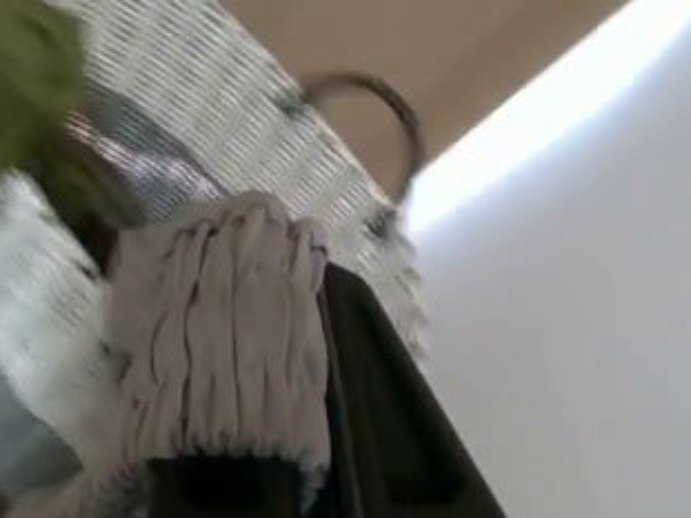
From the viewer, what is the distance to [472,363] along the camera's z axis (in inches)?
36.71

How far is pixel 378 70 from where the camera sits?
0.99m

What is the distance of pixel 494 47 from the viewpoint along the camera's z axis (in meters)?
0.95

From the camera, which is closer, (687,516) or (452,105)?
(687,516)

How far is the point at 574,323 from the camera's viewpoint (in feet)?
2.77

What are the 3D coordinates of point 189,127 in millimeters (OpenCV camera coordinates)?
(-140, -117, 644)

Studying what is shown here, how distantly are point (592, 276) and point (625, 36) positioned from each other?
10.52 inches

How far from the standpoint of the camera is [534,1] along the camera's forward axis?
90.7 cm

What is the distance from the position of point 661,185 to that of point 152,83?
1.733 feet

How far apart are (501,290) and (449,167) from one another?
191 mm

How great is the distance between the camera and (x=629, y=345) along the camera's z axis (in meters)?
0.79

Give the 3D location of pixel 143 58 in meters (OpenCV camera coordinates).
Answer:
(-0.177, -0.174, 0.626)

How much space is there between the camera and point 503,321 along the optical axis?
91.6cm

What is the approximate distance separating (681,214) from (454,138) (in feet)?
1.06

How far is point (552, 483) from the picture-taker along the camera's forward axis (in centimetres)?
81.2

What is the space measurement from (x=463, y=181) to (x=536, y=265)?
0.17 m

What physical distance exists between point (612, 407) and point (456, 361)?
0.21 metres

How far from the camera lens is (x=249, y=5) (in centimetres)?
93.5

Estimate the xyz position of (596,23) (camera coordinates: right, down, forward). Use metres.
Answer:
(0.283, -0.269, 0.906)
